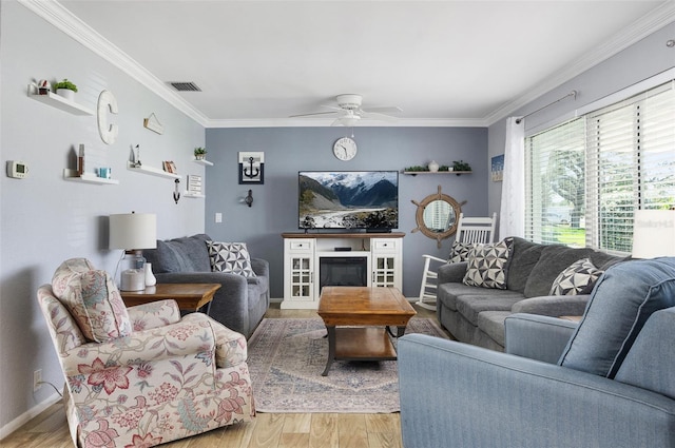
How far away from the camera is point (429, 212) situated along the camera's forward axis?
588cm

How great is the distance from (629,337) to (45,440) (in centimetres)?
257

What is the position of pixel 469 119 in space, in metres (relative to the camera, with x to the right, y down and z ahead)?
(1.75, -1.38, 5.81)

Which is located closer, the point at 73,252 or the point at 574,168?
the point at 73,252

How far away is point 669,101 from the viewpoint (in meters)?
2.80

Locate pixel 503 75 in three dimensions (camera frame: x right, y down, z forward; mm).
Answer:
(1515, -1357, 4008)

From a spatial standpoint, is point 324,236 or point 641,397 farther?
point 324,236

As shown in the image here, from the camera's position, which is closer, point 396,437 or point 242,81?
point 396,437

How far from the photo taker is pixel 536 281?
11.8 feet

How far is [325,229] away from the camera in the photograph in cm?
579

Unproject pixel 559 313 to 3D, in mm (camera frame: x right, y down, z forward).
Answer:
(1350, 545, 2672)

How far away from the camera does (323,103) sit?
4.99m

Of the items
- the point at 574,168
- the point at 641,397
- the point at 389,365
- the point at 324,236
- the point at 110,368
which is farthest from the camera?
the point at 324,236

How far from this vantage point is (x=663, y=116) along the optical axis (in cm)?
286

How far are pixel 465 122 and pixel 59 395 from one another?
5.22 metres

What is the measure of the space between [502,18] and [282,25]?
1.44 meters

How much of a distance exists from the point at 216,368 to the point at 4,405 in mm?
1087

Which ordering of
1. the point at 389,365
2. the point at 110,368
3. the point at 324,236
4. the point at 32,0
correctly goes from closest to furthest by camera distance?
1. the point at 110,368
2. the point at 32,0
3. the point at 389,365
4. the point at 324,236

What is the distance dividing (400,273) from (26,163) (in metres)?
4.09

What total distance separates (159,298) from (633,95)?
11.6 ft

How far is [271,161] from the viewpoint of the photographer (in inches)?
231

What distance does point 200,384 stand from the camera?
2162 millimetres

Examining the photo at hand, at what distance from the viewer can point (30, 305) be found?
8.06ft
